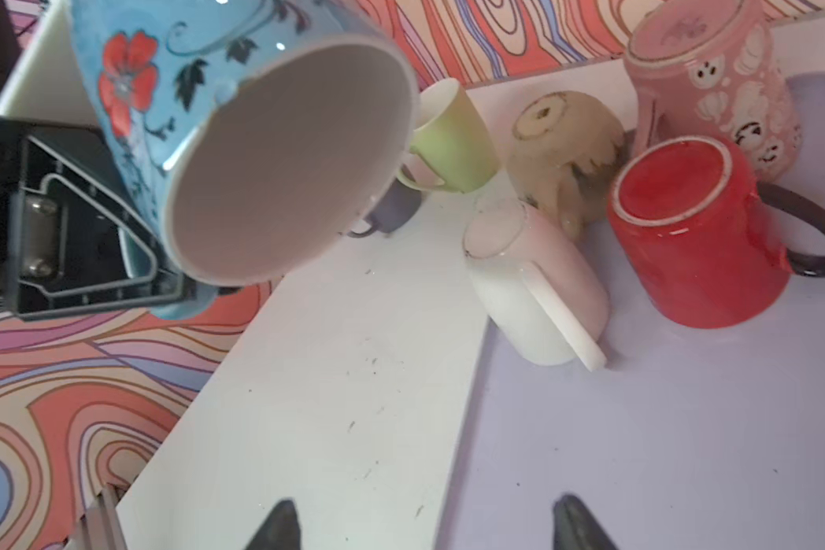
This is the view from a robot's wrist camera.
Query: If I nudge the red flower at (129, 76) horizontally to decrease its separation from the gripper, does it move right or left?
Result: Right
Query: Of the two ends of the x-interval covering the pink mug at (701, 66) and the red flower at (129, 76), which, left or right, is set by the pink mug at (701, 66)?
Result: Right
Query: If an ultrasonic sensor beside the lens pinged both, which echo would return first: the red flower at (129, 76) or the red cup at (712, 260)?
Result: The red flower
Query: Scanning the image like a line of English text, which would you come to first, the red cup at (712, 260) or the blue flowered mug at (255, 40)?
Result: The blue flowered mug
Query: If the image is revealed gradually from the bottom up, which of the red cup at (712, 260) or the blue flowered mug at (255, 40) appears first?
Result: The red cup
